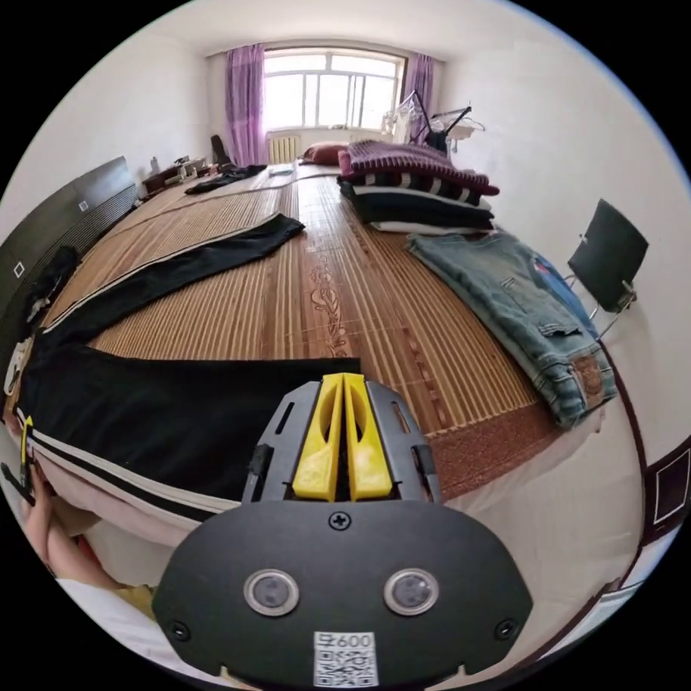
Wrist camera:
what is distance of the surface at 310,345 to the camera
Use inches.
Around 11.0 in.
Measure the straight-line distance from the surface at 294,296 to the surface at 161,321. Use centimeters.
It's about 27.8 cm.
